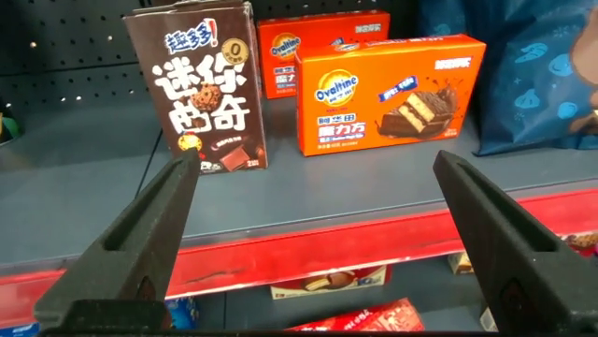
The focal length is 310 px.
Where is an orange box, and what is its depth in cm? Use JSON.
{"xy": [385, 89], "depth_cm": 28.3}
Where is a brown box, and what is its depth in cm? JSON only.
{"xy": [192, 36], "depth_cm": 22.4}
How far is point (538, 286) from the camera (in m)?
0.068
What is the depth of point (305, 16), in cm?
41.6
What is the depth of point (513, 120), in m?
0.282
